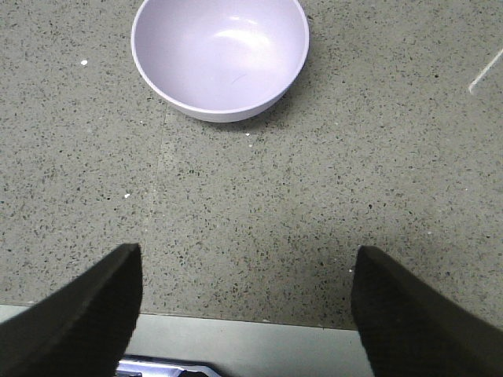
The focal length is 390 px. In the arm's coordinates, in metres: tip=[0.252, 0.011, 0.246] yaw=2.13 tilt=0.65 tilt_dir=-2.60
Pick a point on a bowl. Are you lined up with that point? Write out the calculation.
Bowl: at (222, 59)
Spot straight below the gripper: (242, 280)
Gap right in the image ≈ -0.020 m
Gap up in the image ≈ 0.188 m
Image right, in the arm's axes = (cos(yaw), sin(yaw)) = (cos(2.13), sin(2.13)) = (-0.531, 0.848)
Image up, in the arm's axes = (-sin(yaw), cos(yaw)) = (-0.848, -0.531)
Move = gap right × image right + gap up × image up = -0.020 × (-0.531, 0.848) + 0.188 × (-0.848, -0.531) = (-0.149, -0.117) m
Target = tip + move = (0.252, 0.011) + (-0.149, -0.117) = (0.103, -0.106) m
Distance to move = √((-0.149)² + (-0.117)²) = 0.189 m
Lined up (within 0.02 m)? 0.189 ≥ 0.02, so no
